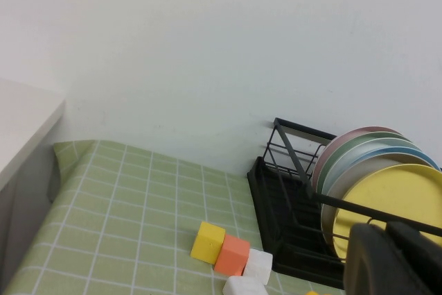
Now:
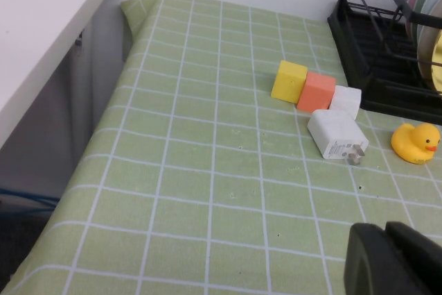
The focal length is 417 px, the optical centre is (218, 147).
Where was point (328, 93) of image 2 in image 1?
[242, 258]
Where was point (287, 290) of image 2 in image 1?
out of view
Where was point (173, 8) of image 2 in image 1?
[105, 157]
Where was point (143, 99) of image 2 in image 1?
[61, 259]
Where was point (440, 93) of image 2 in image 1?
[341, 260]
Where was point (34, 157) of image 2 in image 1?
out of view
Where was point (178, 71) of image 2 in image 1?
[101, 226]
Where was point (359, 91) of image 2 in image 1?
[271, 256]
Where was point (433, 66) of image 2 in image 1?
[334, 237]
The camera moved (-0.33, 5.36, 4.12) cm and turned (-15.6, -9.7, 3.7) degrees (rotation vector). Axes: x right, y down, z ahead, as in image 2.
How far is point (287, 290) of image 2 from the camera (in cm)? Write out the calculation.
Match in image 1: out of view, so can't triangulate
Depth ≈ 31.9 cm
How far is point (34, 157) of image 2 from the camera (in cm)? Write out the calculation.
Match in image 1: out of view, so can't triangulate
Depth ≈ 91.7 cm
